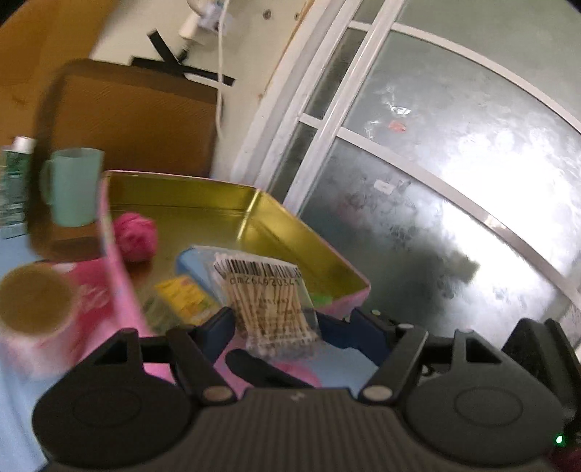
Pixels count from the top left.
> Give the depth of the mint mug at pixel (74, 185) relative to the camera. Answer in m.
The depth is 0.265 m.
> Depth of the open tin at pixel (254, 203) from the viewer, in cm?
The open tin at pixel (254, 203) sits about 53.0 cm away.
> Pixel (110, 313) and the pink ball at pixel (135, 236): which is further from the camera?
That would be the pink ball at pixel (135, 236).
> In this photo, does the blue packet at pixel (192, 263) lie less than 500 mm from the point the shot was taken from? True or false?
True
